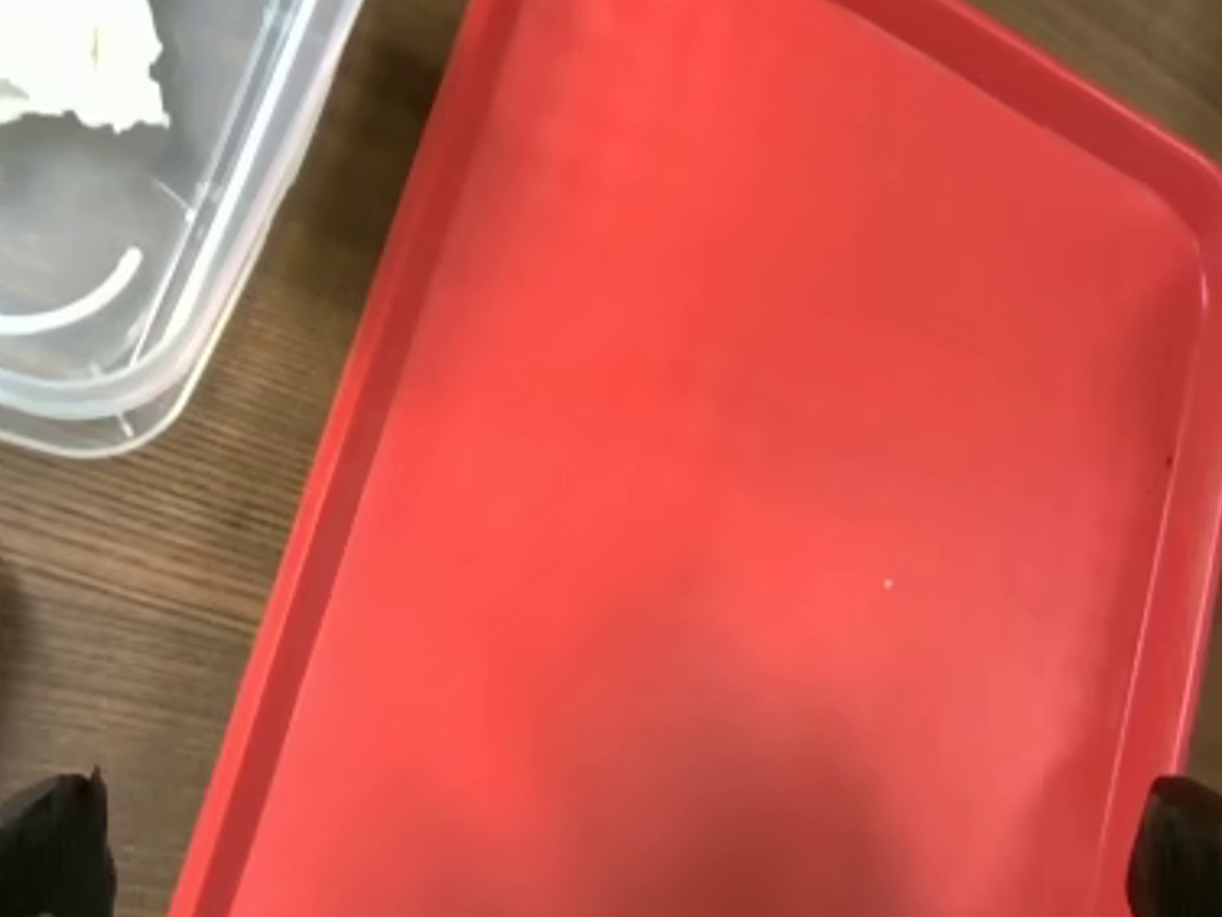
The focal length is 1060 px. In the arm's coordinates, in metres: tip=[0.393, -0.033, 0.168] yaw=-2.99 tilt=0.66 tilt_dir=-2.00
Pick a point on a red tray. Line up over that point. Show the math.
Red tray: pixel (710, 726)
Where the gripper would land: (335, 649)
Offset right in the image ≈ 0.105 m
Offset up in the image ≈ -0.024 m
Image right, in the arm's axes = (cos(yaw), sin(yaw)) = (cos(-2.99), sin(-2.99)) = (-0.989, -0.151)
Image up, in the arm's axes = (-sin(yaw), cos(yaw)) = (0.151, -0.989)
Move = offset right * image right + offset up * image up = 0.105 * (-0.989, -0.151) + (-0.024) * (0.151, -0.989) = (-0.107, 0.008) m
Target = tip + move = (0.393, -0.033) + (-0.107, 0.008) = (0.286, -0.025) m
Distance to move = sqrt((-0.107)^2 + 0.008^2) = 0.107 m
Lined up before the move (within 0.02 m)? 0.107 >= 0.02, so no
